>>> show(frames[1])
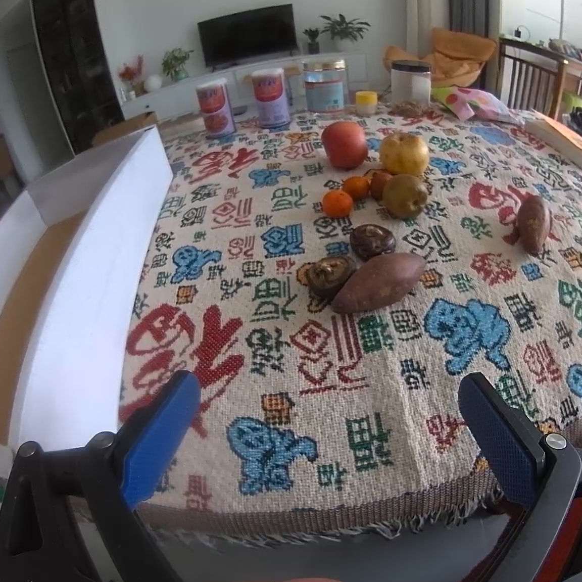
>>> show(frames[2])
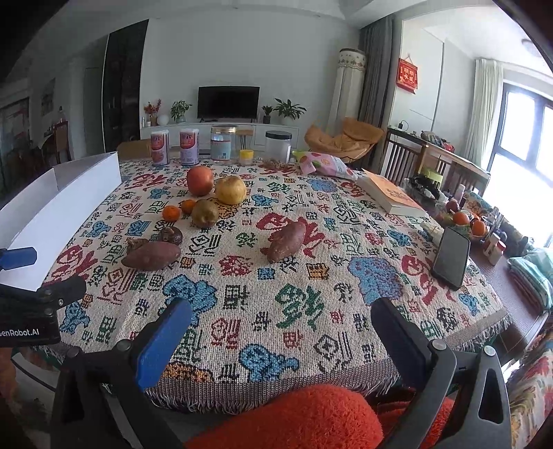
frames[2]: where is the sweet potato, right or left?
left
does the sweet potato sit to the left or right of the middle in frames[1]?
right
